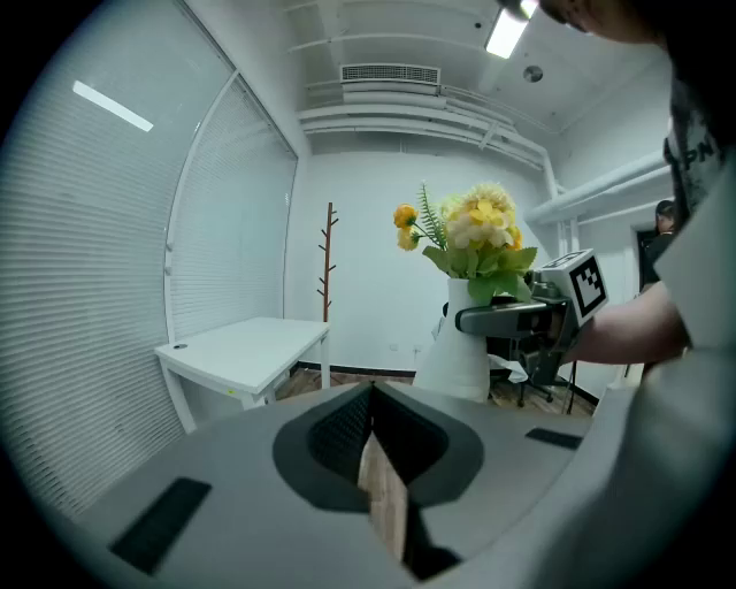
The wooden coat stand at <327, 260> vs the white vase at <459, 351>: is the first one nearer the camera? No.
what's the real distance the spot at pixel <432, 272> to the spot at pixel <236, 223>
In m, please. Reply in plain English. Roughly 1.79 metres in a straight line.
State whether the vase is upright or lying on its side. The vase is upright.
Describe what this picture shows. A fisheye view from a gripper shows a white vase of yellow and white flowers next to another gripper device with a black-and-white marker, in a white room with a table, a coat stand, window blinds and people at the right.
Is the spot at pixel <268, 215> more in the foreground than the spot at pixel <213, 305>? No.
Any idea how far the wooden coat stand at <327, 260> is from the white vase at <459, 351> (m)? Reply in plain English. Just about 1.40 metres.
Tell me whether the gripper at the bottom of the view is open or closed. The gripper looks closed or nearly closed, with its fingertips close together.
